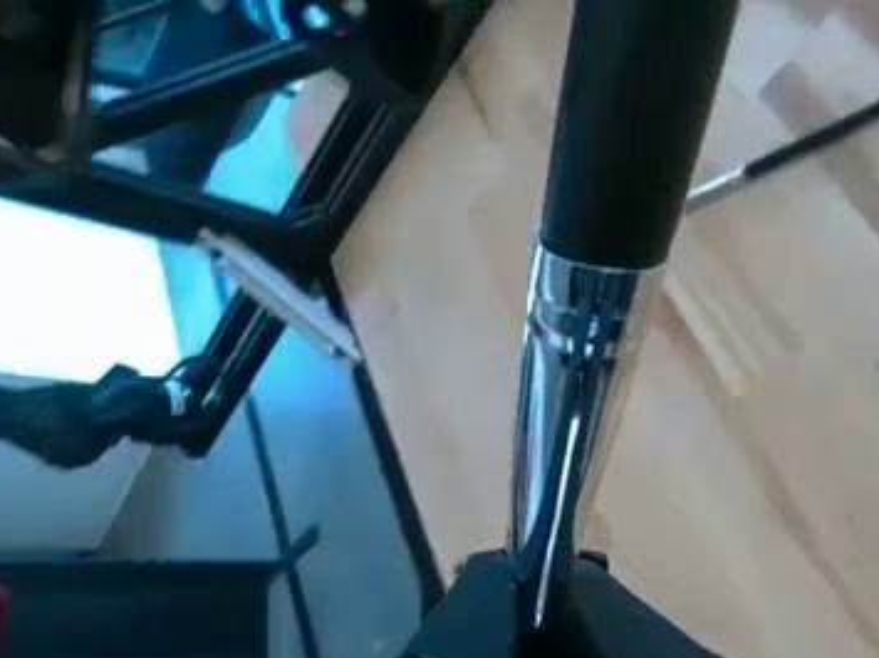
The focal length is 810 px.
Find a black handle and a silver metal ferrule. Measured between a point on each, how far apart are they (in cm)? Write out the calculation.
Black handle: pixel (649, 45), depth ≈ 6.6 cm
Silver metal ferrule: pixel (588, 300), depth ≈ 7.7 cm
Gap in the image plane ≈ 1.9 cm
Depth gap = 7.7 - 6.6 = 1.1 cm
Total distance = √(gap in the image plane² + depth gap²) = √(1.9² + 1.1²) = 2.2 cm
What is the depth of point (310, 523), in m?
2.449
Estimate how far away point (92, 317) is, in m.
3.154
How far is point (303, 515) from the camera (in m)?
2.480
